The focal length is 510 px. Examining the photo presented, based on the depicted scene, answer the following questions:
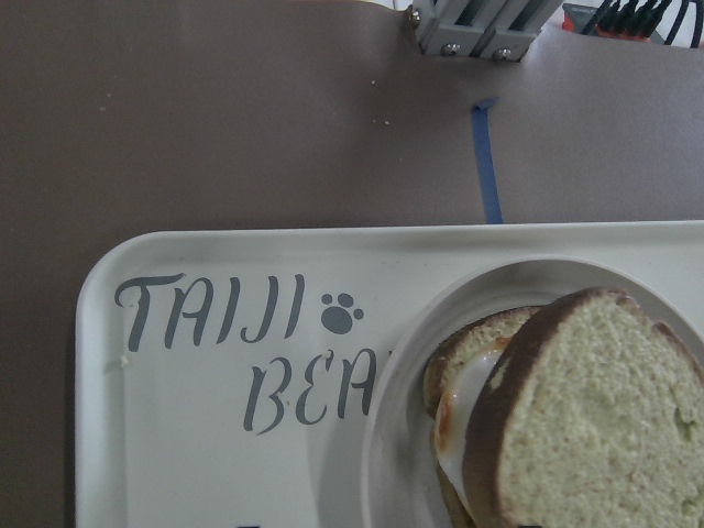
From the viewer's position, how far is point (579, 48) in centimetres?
35.2

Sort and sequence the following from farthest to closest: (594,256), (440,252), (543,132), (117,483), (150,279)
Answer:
(543,132)
(594,256)
(440,252)
(150,279)
(117,483)

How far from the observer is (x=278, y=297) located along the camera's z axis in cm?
24.2

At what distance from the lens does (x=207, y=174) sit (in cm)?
25.7

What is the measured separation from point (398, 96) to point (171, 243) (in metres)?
0.157

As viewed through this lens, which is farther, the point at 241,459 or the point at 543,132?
the point at 543,132

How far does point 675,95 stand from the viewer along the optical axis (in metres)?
0.364

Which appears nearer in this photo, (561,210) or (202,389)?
(202,389)

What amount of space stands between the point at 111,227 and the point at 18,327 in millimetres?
58

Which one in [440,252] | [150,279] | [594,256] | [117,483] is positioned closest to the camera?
[117,483]

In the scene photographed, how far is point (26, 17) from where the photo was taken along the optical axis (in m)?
0.257

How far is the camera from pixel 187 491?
21.2 centimetres

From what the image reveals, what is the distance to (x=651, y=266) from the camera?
0.990ft

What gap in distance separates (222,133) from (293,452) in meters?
0.161

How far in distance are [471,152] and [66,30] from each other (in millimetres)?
227

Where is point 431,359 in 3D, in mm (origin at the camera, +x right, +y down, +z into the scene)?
(37, 43, 241)

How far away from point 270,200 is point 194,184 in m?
0.038

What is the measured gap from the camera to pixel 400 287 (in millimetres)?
261

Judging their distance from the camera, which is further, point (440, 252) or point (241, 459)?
point (440, 252)

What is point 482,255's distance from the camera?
10.99 inches

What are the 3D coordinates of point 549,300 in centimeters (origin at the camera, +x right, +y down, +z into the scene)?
(10.5, 1.8, 27.2)

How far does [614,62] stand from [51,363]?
0.389 meters

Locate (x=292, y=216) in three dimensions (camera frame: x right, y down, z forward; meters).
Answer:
(-0.031, -0.026, 0.262)
